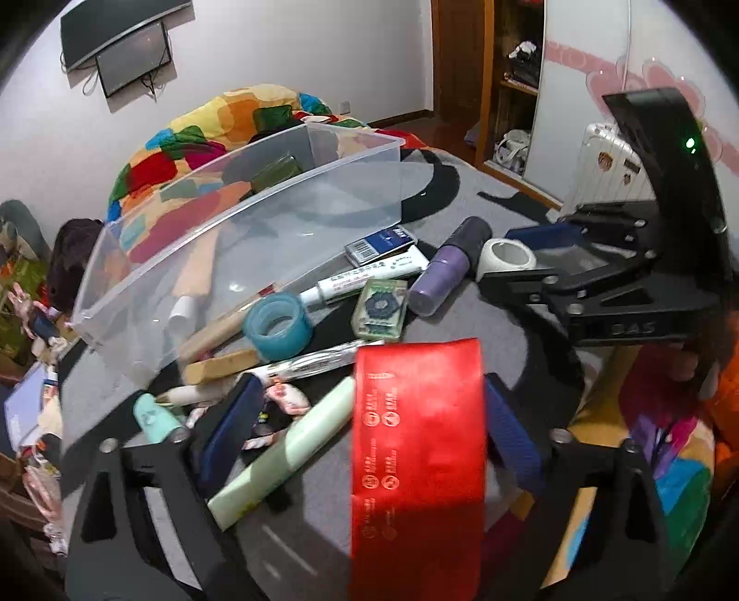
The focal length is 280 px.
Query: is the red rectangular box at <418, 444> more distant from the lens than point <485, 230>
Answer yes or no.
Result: no
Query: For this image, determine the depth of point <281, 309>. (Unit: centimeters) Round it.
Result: 16
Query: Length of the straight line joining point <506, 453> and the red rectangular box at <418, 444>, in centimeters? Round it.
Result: 3
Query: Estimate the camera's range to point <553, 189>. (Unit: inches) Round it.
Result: 44
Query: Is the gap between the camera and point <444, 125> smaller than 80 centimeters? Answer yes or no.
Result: no
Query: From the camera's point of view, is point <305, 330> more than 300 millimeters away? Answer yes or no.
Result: no
